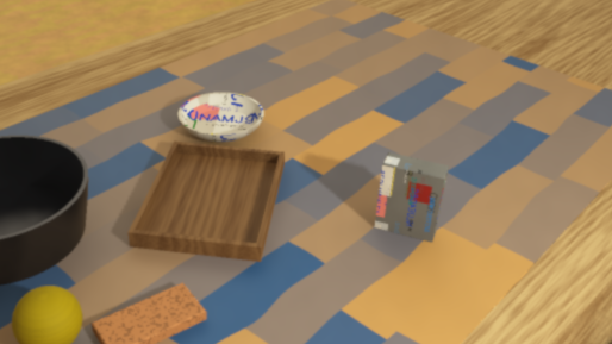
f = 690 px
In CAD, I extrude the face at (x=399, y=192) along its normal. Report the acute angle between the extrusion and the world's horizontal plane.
0 degrees
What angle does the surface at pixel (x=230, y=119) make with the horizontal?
0 degrees
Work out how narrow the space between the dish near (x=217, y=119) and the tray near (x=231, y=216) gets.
0.4 in
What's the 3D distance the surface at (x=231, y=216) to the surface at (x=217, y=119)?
5.6 in
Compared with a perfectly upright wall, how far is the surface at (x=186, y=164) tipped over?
90 degrees
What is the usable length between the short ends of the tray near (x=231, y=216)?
4.5 in
